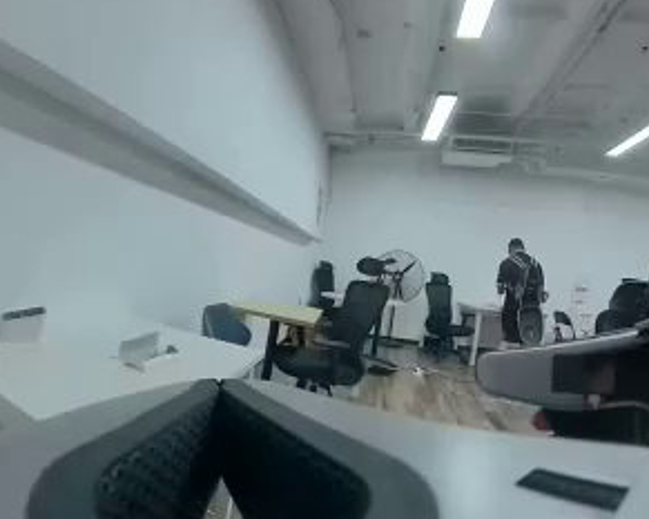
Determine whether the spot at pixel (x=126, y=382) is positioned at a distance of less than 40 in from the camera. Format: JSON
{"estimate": true}
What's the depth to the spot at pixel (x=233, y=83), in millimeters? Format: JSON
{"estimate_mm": 1414}
